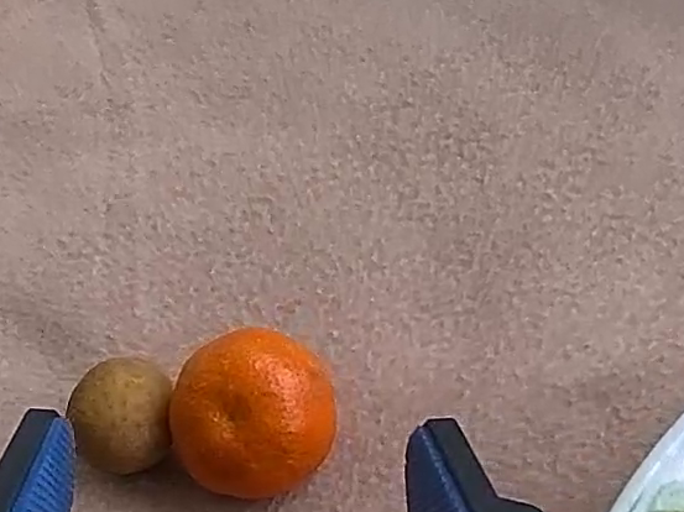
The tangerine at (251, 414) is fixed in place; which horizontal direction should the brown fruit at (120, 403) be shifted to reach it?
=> right
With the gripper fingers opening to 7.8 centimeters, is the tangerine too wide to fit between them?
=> no
